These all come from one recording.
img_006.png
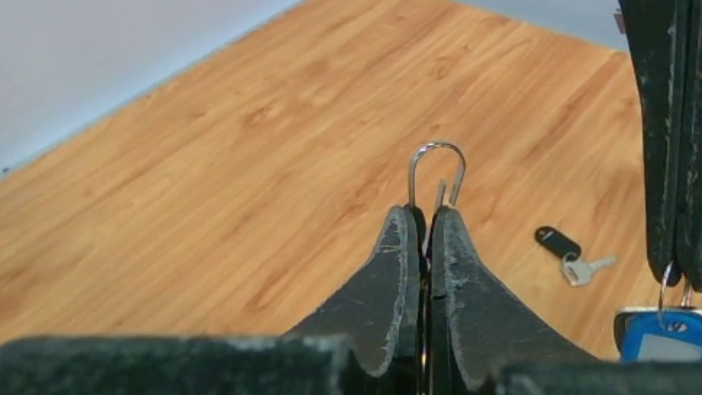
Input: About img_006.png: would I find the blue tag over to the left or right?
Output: Right.
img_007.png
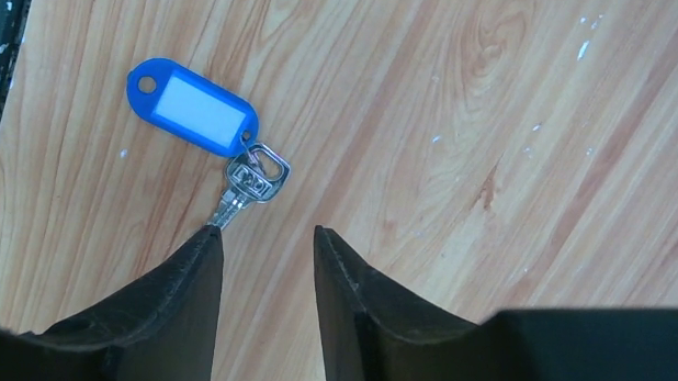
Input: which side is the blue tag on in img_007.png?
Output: Left.
